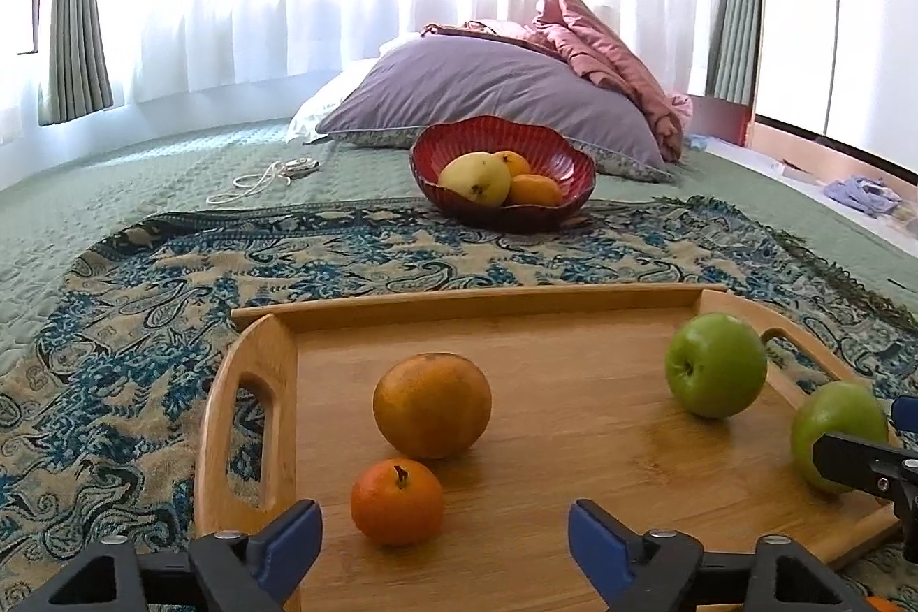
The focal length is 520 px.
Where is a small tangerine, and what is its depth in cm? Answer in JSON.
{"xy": [397, 512], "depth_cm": 18.3}
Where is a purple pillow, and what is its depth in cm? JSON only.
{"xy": [494, 98], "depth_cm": 86.7}
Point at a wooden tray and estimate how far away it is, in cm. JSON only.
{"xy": [592, 311], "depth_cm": 36.3}
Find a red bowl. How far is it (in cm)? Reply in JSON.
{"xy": [502, 172], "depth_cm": 52.7}
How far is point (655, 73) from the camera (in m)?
1.46
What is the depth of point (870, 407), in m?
0.19
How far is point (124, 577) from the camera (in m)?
0.07
